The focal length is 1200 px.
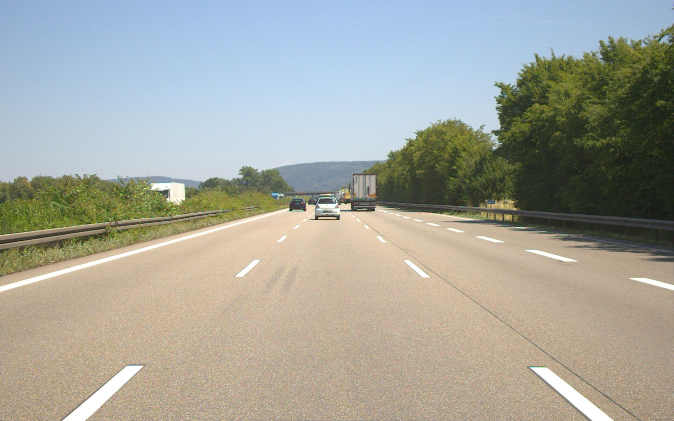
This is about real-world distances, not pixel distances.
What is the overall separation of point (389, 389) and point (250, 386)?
1124 mm

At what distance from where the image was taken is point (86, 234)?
32.5 metres

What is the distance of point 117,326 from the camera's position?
14021mm

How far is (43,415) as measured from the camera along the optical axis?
8.40 meters

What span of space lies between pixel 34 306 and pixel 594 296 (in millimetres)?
8310

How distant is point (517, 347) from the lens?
12.2 meters

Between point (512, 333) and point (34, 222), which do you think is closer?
point (512, 333)

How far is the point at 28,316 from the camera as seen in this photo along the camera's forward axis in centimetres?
1512

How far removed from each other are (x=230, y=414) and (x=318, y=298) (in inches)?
377

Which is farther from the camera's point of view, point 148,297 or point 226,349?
point 148,297

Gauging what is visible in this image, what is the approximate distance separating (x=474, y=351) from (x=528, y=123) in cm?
5908

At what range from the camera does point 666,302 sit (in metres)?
17.5

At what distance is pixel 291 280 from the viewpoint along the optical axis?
21830 millimetres

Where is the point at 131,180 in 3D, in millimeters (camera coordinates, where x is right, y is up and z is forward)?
(-8134, 1038, 48047)

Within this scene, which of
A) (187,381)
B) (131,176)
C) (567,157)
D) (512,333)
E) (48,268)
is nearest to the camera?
(187,381)

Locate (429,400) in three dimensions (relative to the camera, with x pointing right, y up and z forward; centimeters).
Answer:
(71, -145, 901)

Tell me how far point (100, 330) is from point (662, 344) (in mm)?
6168

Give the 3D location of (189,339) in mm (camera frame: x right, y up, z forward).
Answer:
(-1545, -1403, 12796)

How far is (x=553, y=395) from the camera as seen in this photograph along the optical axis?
9264 millimetres

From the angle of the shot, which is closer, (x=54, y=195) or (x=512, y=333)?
(x=512, y=333)

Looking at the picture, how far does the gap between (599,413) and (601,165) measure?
54446mm

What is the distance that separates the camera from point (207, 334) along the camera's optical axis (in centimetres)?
1323

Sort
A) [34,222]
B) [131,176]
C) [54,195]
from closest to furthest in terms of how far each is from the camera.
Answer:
1. [34,222]
2. [54,195]
3. [131,176]
